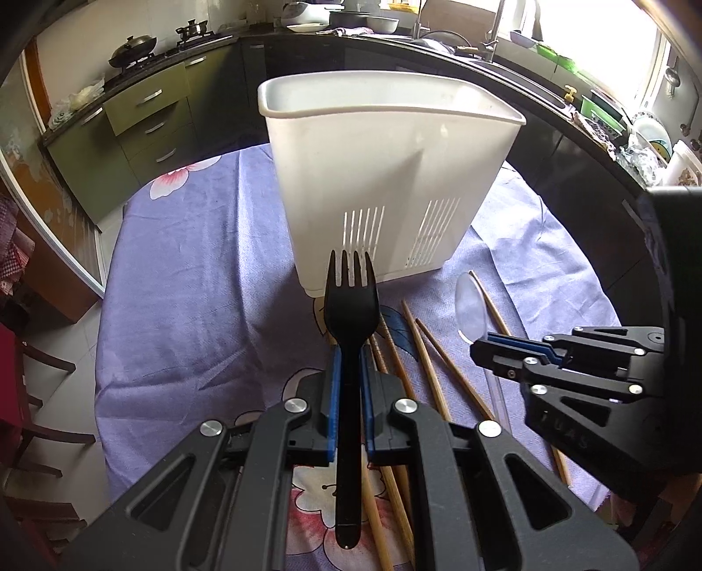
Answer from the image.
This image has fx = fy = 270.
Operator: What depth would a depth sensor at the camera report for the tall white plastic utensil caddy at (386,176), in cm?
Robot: 12.6
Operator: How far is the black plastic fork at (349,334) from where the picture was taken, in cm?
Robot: 12.7
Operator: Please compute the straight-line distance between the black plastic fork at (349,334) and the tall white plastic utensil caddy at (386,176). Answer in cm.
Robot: 8.0
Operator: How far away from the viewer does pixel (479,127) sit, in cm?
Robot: 10.7
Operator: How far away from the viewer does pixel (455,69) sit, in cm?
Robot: 53.9
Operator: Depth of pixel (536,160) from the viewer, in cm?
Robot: 55.4
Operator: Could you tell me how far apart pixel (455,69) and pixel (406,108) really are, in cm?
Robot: 76.2
